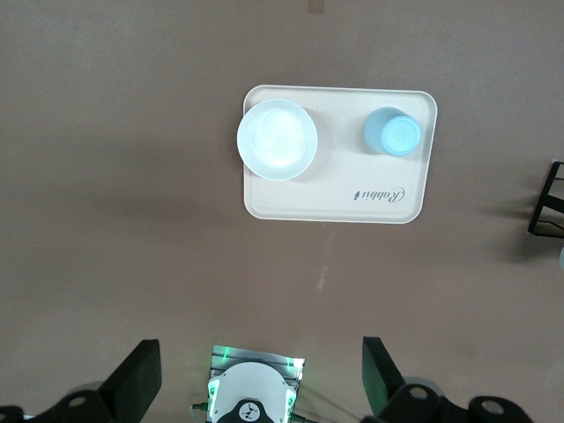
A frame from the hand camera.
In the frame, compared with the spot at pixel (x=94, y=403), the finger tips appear higher.
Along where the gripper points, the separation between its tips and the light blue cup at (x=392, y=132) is 0.322 m.
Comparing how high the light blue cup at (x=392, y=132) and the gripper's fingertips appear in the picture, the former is higher.
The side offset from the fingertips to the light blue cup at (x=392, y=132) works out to 0.159 m to the right.
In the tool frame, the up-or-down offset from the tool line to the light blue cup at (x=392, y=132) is 0.149 m up.
